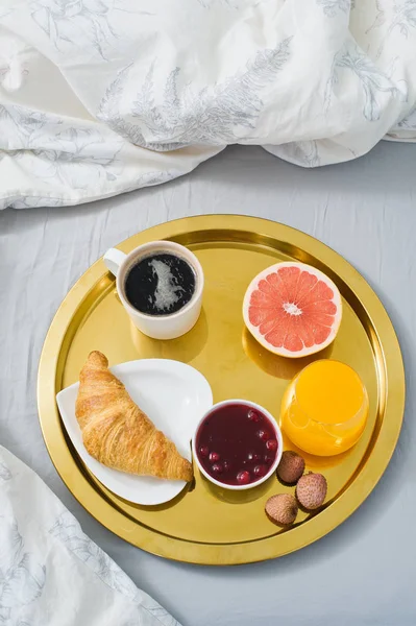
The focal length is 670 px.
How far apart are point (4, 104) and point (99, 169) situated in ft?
0.62

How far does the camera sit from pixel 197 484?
957 millimetres

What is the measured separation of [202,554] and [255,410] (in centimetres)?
21

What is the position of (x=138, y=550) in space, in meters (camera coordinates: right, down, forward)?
(-0.10, 0.34, 0.94)

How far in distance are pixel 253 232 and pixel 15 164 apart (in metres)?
0.43

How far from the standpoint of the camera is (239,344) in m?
1.06

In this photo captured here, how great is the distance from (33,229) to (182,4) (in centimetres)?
45

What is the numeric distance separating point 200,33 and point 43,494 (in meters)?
0.75

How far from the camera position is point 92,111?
1.13 m

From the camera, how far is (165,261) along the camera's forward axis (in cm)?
101

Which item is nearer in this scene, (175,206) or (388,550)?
(388,550)

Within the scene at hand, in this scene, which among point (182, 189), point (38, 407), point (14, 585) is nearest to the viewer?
point (14, 585)

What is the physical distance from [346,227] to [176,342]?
36cm

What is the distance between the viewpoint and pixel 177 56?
3.49 feet

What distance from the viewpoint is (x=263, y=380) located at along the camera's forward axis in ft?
3.38

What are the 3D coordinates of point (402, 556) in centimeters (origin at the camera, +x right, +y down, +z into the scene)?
(28, 35, 95)

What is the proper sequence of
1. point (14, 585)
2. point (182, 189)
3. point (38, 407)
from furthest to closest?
point (182, 189)
point (38, 407)
point (14, 585)

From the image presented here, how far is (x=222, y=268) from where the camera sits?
1.12m

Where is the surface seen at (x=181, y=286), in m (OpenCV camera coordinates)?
(-0.04, -0.04, 1.00)

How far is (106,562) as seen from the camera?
2.97 feet

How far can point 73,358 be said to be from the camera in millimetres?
1061

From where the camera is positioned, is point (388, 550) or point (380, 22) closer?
point (388, 550)

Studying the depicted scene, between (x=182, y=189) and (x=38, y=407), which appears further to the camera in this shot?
(x=182, y=189)
